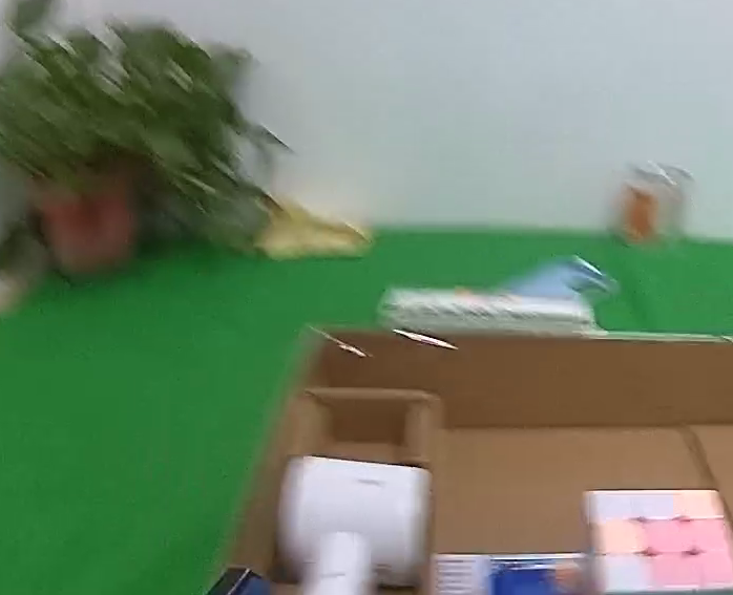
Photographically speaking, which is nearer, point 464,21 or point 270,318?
point 270,318

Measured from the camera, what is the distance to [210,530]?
1.184 feet

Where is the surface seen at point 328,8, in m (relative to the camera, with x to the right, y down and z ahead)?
(-0.065, -0.355, 0.750)

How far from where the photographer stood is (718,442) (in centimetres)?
37.6

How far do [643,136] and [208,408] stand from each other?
2.018ft

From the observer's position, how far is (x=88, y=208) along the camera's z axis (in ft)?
2.458

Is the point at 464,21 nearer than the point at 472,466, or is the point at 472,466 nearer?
the point at 472,466

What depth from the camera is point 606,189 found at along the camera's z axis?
0.795m

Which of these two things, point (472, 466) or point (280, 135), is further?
point (280, 135)

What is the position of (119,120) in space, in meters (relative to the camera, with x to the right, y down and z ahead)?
(-0.299, -0.209, 0.706)

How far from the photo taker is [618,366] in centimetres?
38.5

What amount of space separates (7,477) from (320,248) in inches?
18.18

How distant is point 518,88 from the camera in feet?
2.495

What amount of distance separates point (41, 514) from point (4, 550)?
0.038 metres

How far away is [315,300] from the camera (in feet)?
2.130

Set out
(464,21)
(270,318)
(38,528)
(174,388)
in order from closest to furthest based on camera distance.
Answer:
1. (38,528)
2. (174,388)
3. (270,318)
4. (464,21)

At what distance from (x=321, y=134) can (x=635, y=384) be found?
21.88 inches

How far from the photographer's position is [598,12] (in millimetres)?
703

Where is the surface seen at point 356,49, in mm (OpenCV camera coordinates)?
(-26, -305, 767)

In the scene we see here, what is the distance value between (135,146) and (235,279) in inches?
8.18

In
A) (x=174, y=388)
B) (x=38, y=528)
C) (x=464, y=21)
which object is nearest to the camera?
(x=38, y=528)

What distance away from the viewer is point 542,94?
759 mm

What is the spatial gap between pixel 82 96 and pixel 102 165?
9.2cm
